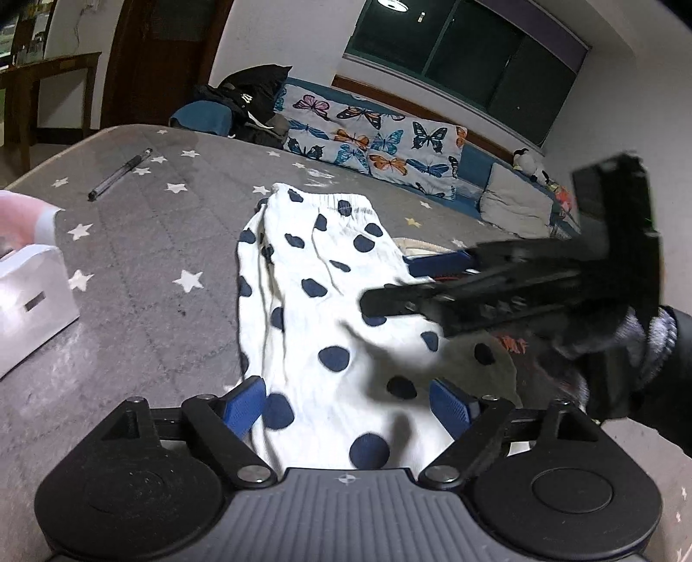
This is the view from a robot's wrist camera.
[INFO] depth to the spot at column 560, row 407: 81 millimetres
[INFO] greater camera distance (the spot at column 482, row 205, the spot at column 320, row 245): the spot at column 482, row 205
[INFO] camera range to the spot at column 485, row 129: 2263 millimetres
